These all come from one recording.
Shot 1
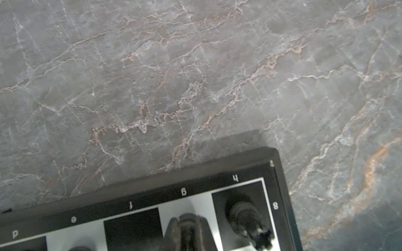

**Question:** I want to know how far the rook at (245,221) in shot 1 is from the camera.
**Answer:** approx. 11.5 centimeters

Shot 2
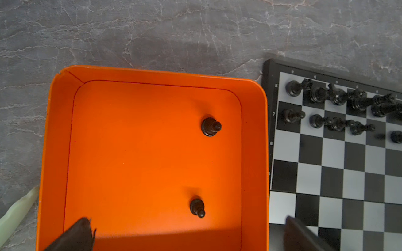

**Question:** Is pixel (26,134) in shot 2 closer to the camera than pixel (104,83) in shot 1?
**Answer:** no

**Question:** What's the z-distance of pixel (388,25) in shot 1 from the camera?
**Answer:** approx. 16.4 centimeters

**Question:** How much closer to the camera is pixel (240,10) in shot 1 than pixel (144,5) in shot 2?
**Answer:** 7.2 centimeters

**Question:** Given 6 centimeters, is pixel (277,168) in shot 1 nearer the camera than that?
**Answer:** no

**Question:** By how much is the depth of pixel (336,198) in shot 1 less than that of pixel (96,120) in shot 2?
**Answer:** 5.5 centimeters

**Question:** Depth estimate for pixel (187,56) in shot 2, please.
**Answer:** approx. 23.6 centimeters

